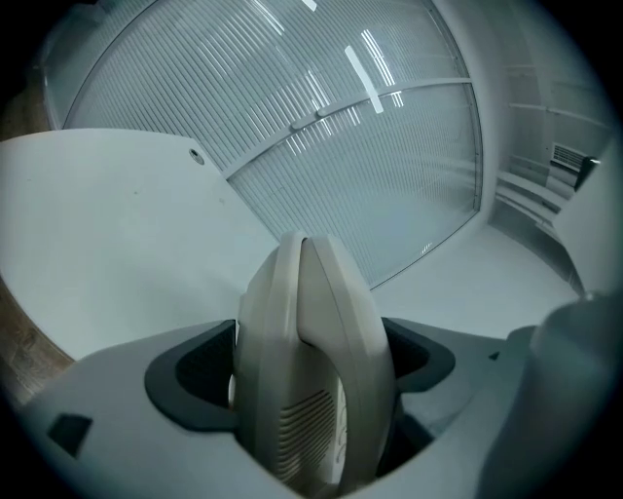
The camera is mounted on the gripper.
- the point at (394, 284) camera range (centimetres): 101
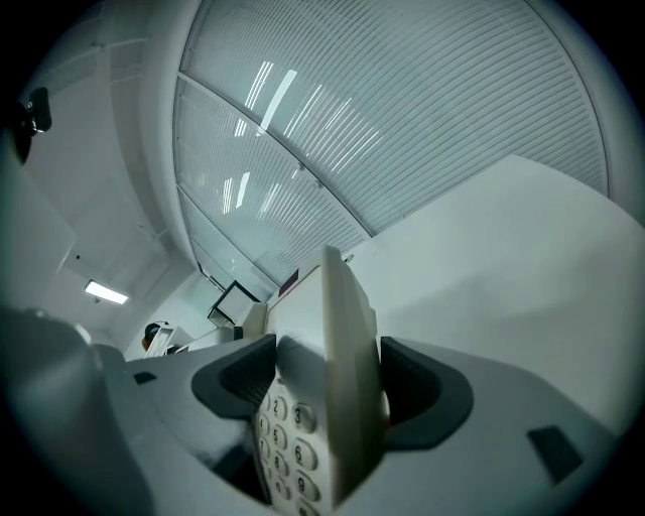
- the point at (356, 204) camera range (centimetres): 62
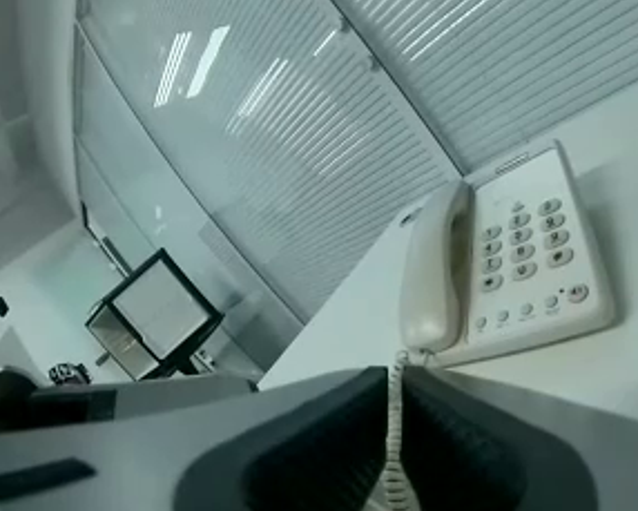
- the telephone at (511, 259) camera range (centimetres): 25
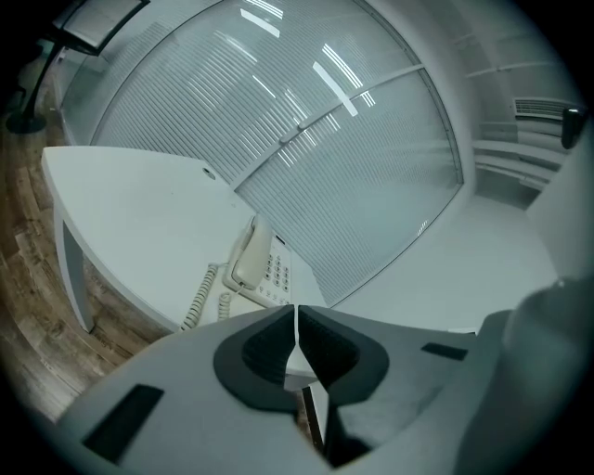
- the point at (308, 243) camera range (centimetres): 83
